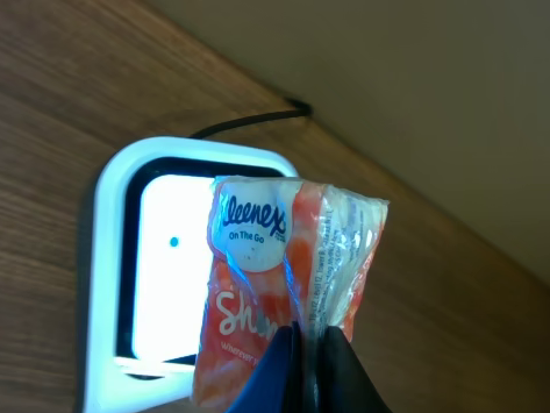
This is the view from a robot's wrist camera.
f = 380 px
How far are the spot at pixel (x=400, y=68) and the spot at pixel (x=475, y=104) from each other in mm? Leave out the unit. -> 61
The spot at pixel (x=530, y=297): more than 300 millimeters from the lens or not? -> Yes
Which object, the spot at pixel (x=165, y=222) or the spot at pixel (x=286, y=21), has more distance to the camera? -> spot at pixel (x=286, y=21)
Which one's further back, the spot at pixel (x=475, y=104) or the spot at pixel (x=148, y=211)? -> spot at pixel (x=475, y=104)
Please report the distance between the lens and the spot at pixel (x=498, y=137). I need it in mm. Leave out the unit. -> 273
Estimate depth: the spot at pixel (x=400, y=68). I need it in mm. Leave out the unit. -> 239
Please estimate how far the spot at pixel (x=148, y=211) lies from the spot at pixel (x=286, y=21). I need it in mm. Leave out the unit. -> 158
